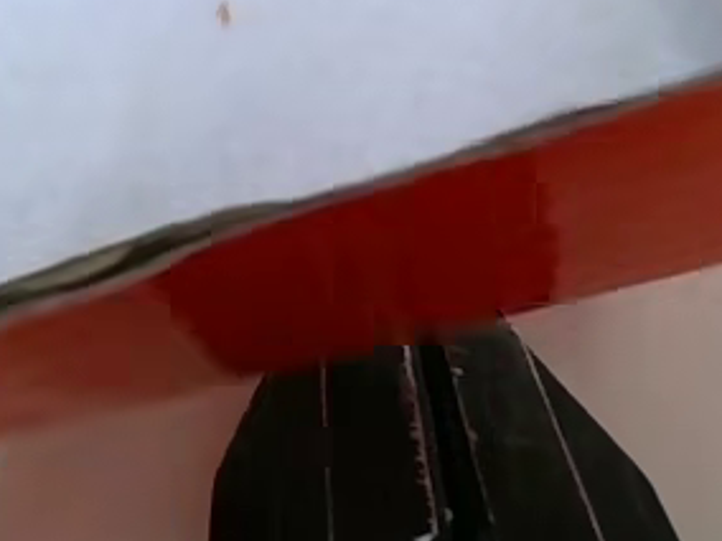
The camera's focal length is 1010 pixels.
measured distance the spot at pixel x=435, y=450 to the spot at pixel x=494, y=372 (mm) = 7
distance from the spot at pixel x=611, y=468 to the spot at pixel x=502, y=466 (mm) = 8
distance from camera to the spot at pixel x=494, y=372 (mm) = 71
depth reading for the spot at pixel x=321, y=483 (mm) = 65
